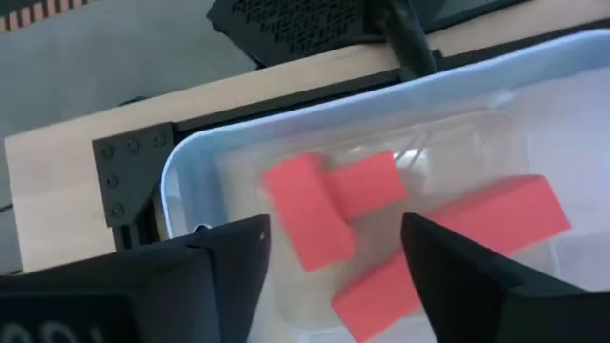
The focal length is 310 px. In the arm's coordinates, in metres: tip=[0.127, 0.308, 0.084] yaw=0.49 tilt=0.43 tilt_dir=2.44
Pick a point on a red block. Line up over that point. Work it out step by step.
Red block: at (367, 186)
Spot straight below the gripper: (347, 213)
Gap right in the picture ≈ 0.012 m
Gap up in the picture ≈ 0.016 m
Picture right, in the arm's axes = (cos(yaw), sin(yaw)) = (cos(0.49), sin(0.49)) = (0.882, 0.471)
Picture up, in the arm's axes = (-sin(yaw), cos(yaw)) = (-0.471, 0.882)
Move = gap right * picture right + gap up * picture up = 0.012 * (0.882, 0.471) + 0.016 * (-0.471, 0.882) = (0.003, 0.020) m
Goal = tip + move = (0.127, 0.308) + (0.003, 0.020) = (0.130, 0.328) m
Distance to move = sqrt(0.003^2 + 0.020^2) = 0.02022 m
Lined up already (within 0.02 m)? 0.02022 >= 0.02, so no
